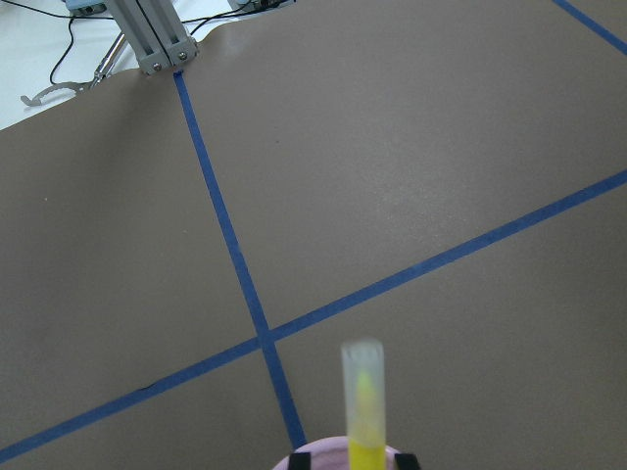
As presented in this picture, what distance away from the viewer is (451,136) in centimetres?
40.1

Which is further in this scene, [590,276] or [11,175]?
[11,175]

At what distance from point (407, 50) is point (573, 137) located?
0.190 metres

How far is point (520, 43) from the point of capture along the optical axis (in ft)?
1.450

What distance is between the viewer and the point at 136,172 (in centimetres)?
46.5

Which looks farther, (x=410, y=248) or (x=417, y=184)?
(x=417, y=184)

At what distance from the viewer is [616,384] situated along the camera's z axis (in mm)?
274

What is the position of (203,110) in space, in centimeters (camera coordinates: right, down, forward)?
(-12.0, -13.5, 49.3)

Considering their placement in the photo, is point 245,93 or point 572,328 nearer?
point 572,328

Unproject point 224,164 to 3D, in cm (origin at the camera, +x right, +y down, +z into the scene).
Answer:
(-8.7, -6.8, 44.4)

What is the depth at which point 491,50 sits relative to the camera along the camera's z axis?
446 mm

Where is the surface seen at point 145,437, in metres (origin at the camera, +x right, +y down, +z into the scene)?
(-0.120, 0.145, 0.321)

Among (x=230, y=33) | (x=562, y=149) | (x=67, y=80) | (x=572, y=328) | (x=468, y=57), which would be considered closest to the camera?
(x=572, y=328)

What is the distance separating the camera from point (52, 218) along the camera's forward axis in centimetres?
45.7

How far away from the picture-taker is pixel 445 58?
45.4cm

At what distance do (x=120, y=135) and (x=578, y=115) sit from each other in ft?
1.497

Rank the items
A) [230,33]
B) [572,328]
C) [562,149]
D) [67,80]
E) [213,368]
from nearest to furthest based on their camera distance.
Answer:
[572,328]
[213,368]
[562,149]
[230,33]
[67,80]

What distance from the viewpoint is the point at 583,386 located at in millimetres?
278

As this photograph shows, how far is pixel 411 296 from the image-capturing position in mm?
332

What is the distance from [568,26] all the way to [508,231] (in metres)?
0.245

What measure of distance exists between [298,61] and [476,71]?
190 mm

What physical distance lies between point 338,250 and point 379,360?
0.096 meters

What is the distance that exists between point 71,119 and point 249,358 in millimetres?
389
